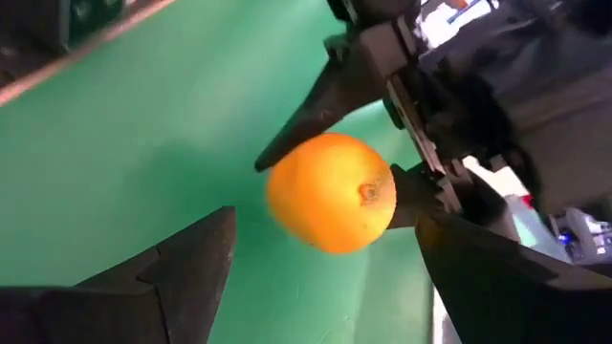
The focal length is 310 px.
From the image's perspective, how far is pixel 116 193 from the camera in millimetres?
145

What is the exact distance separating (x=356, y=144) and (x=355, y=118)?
0.197m

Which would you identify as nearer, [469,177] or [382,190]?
[382,190]

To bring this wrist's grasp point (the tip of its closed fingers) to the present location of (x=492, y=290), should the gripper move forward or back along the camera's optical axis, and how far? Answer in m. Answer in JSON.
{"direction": "back", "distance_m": 0.038}

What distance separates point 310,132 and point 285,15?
220 millimetres

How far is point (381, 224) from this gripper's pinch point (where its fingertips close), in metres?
0.024

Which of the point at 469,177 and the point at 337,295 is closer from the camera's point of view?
the point at 469,177

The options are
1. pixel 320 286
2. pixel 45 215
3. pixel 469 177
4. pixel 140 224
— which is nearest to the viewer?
pixel 45 215

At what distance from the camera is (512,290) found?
0.216 ft

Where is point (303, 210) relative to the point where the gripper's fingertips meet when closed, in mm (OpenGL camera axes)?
(-11, 3, -10)

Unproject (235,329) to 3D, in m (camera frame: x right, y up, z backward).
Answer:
(-0.036, -0.080, -0.158)

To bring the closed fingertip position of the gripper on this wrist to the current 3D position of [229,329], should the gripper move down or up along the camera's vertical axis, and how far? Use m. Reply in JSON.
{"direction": "down", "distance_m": 0.061}

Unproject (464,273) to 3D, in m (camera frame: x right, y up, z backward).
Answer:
(0.042, -0.027, -0.081)

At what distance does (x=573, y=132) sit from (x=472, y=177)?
0.291 feet

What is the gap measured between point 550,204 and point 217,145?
0.166 meters

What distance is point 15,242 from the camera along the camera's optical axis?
0.380ft

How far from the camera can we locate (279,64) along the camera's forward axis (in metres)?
0.271

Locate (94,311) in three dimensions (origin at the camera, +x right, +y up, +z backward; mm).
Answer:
(-30, -20, -44)

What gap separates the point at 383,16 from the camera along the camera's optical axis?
0.119m

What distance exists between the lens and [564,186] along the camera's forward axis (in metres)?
0.099

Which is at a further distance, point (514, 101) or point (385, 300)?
point (385, 300)

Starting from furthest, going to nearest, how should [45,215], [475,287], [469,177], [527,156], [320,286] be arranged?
[320,286] → [469,177] → [45,215] → [527,156] → [475,287]

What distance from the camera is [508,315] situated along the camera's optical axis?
0.067 meters

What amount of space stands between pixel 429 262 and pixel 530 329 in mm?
37

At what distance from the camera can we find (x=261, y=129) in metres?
0.225

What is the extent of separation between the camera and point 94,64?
0.162 meters

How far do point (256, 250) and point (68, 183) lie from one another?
9.8 cm
